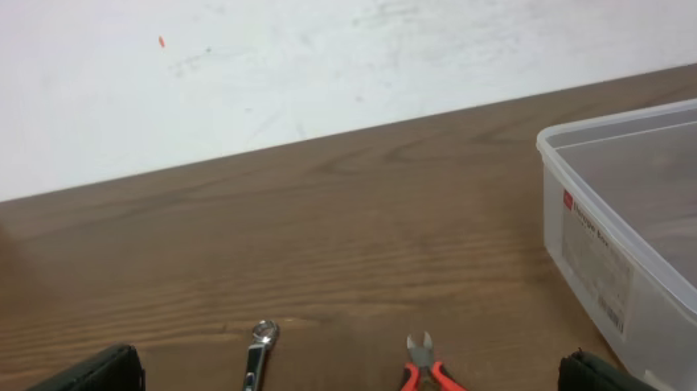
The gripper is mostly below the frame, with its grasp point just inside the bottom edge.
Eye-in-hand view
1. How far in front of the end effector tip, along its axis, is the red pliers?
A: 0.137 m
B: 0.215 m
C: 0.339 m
A
